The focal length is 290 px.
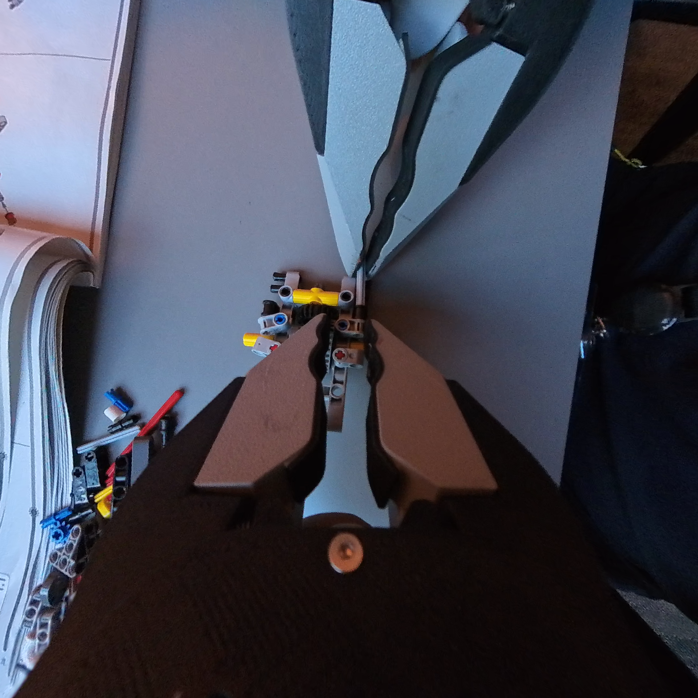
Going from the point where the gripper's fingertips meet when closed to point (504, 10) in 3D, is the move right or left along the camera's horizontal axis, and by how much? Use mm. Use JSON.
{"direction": "right", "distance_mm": 47}

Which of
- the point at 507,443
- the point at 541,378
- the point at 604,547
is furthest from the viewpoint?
the point at 604,547

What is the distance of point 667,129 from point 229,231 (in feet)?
1.609

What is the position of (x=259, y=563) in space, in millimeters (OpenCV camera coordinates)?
(-15, 36, 49)

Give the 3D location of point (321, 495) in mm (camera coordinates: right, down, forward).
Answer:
(-16, 84, 169)

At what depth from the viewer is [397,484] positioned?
0.229ft

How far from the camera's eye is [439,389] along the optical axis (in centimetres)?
9.0

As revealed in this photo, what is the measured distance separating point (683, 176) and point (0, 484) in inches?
20.74

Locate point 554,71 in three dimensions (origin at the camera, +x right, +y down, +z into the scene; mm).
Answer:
(69, -93, 97)

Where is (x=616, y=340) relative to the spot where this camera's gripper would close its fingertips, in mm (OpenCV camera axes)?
(167, 9, 30)

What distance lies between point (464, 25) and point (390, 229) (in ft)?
0.233

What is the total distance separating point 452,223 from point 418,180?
0.062 meters

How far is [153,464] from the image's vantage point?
6.8 cm

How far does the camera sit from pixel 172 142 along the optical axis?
0.594 ft

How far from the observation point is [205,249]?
178 millimetres

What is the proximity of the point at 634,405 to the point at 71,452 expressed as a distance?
13.00 inches

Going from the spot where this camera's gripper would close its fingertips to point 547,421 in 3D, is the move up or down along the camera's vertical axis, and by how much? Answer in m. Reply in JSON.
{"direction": "down", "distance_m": 0.056}

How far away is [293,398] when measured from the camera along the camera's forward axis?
0.285 feet

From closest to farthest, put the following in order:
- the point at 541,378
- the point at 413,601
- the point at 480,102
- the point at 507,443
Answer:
the point at 413,601 < the point at 507,443 < the point at 480,102 < the point at 541,378

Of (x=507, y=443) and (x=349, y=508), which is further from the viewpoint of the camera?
(x=349, y=508)

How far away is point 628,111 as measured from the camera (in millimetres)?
854

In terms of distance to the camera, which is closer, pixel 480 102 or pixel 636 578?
pixel 480 102

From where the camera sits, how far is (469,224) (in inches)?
6.77

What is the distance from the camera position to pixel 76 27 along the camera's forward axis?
18.1 centimetres

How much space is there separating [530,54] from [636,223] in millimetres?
177

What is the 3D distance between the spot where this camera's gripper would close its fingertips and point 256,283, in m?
0.065

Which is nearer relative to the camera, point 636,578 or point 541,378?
point 541,378
